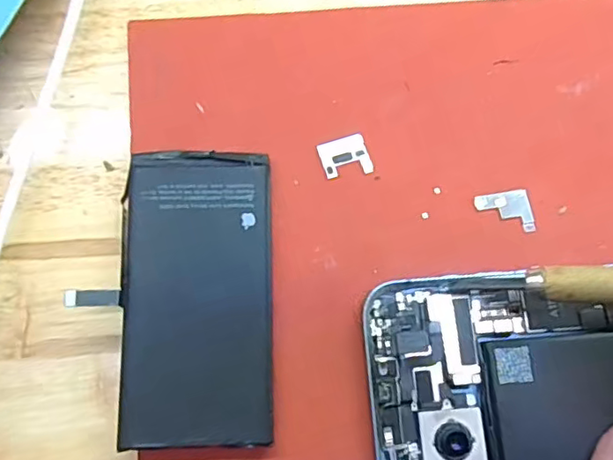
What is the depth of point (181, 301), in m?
0.182
